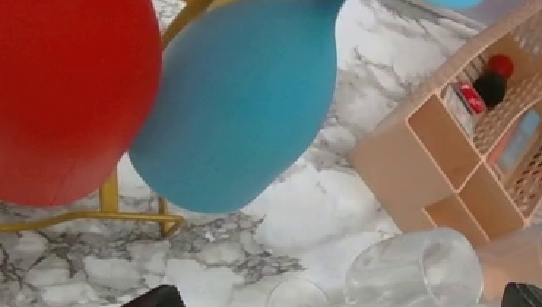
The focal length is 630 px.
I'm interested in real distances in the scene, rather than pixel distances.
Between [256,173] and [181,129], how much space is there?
0.126 ft

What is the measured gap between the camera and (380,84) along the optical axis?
70.0 cm

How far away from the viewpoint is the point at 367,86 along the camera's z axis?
68.6cm

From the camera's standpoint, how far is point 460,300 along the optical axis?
15.51 inches

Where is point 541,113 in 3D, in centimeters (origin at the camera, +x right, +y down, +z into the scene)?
(36.0, -5.5, 80.9)

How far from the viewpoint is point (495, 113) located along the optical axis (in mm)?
743

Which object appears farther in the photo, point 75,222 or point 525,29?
point 525,29

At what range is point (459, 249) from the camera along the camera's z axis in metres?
0.407

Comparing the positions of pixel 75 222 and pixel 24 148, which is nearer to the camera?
pixel 24 148

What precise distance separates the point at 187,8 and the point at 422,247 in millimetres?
196

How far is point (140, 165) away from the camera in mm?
307

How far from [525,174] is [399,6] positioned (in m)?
0.255

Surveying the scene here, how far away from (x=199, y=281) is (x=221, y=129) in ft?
0.827

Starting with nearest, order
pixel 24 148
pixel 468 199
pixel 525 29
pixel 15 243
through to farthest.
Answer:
pixel 24 148, pixel 15 243, pixel 468 199, pixel 525 29

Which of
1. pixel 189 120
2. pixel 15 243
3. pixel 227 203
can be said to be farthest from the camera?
pixel 15 243

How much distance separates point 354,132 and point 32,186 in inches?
16.75

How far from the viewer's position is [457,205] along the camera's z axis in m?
0.606

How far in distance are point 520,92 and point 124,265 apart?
520 millimetres

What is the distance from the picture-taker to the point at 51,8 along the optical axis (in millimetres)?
219

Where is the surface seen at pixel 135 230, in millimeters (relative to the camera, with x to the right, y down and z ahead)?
(-99, 58, 489)

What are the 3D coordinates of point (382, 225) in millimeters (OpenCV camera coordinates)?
(111, 72, 620)

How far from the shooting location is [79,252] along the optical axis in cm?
46.2

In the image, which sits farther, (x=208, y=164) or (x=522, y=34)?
(x=522, y=34)
